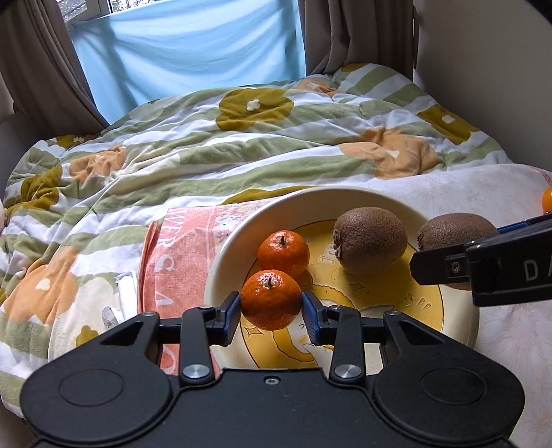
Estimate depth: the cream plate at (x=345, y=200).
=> 8.8in
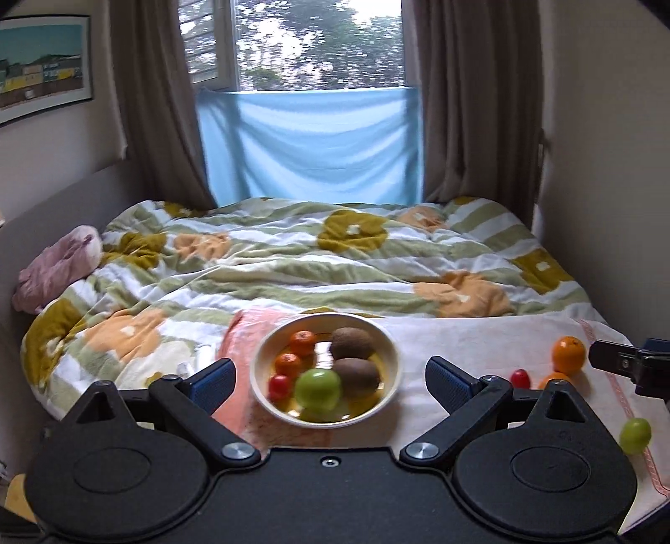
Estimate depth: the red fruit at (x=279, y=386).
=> 14.6in
